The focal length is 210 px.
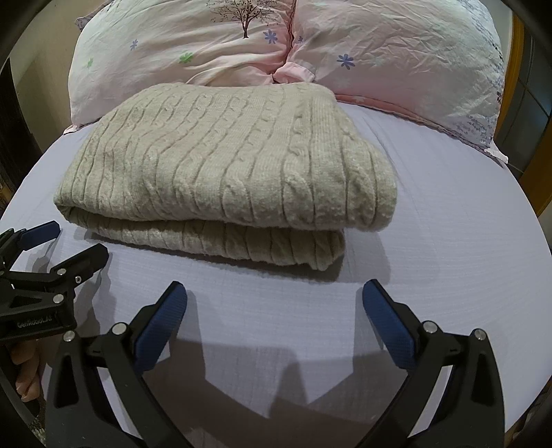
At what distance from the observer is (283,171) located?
0.082 m

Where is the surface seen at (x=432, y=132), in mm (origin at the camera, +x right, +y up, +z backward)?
(249, 150, -240)

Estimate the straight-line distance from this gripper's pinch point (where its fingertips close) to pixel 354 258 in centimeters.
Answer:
5.3

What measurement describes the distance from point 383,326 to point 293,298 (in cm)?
5.4

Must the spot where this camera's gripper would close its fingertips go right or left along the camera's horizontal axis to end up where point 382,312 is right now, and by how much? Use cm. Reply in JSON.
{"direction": "right", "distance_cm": 5.1}

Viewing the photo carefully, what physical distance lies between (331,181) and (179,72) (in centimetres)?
31.4

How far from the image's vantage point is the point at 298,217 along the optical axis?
8.6 cm

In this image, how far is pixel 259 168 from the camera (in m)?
0.087

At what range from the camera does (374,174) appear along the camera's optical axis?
76 mm

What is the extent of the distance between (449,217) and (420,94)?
20.5cm

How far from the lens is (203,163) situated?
0.311 ft

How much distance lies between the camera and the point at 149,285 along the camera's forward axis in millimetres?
119

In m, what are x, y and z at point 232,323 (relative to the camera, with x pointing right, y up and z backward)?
(-0.024, -0.054, -0.109)

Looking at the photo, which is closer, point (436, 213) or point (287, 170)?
point (287, 170)

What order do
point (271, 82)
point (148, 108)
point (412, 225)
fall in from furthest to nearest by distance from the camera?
point (271, 82) > point (412, 225) > point (148, 108)

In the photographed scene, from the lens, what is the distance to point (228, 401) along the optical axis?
8.2 centimetres

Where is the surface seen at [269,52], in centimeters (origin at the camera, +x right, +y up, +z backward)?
(-0.8, 26.6, -24.0)

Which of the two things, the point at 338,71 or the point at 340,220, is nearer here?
the point at 340,220

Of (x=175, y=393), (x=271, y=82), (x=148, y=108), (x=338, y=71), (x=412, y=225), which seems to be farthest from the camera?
(x=271, y=82)

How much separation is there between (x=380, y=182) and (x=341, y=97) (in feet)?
0.860

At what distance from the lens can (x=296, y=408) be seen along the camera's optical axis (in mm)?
80

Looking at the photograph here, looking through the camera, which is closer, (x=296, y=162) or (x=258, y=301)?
(x=296, y=162)

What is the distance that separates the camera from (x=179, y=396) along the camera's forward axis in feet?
0.265

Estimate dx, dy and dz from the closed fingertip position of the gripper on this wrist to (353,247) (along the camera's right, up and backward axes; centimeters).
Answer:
(5.1, 2.3, -0.6)

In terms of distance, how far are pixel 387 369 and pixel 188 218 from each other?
143 mm

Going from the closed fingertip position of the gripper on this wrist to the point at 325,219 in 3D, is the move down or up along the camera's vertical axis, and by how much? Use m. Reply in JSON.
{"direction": "up", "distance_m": 0.040}

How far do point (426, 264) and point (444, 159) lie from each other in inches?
6.80
